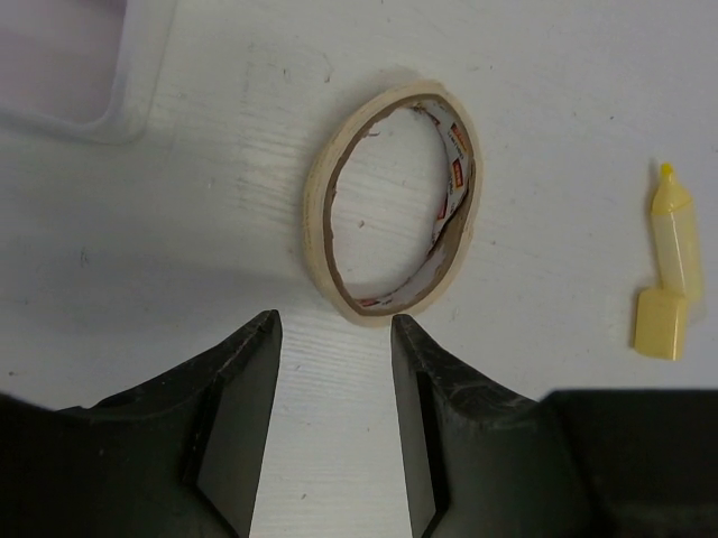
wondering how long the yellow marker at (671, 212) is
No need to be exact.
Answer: ~80 millimetres.
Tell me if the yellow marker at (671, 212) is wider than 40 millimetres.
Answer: No.
